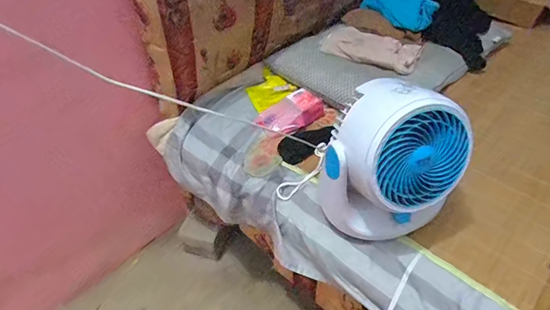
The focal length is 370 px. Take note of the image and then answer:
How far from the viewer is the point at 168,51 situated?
30.30 inches

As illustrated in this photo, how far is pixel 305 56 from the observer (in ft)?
3.35

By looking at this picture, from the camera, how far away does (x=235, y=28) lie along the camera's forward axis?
2.884 feet

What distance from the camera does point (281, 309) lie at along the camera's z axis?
0.95 m

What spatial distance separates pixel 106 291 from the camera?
3.110 feet

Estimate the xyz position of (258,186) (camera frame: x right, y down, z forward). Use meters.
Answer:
(-0.033, 0.066, 0.764)

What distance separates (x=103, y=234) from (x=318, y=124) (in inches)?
28.67

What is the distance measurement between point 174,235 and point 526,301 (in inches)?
32.64

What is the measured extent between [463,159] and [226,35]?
578 millimetres

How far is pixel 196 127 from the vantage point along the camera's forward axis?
879 mm

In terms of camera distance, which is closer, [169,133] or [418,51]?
[169,133]

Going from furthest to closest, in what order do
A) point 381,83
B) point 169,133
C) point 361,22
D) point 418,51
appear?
point 361,22, point 418,51, point 169,133, point 381,83

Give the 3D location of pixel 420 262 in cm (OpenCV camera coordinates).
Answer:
(25.1, 18.6, 63.5)

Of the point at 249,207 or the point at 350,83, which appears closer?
the point at 249,207

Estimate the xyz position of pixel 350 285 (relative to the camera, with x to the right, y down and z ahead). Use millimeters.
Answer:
(132, 229, 647)

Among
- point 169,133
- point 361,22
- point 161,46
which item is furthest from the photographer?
point 361,22

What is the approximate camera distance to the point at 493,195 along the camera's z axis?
2.511 ft

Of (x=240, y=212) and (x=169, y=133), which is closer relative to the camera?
(x=240, y=212)

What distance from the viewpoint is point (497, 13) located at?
4.272 ft

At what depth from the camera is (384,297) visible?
2.007ft

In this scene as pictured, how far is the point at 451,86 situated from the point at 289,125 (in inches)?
20.87

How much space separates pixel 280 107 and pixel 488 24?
66.5 cm

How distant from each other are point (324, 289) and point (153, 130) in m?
0.55
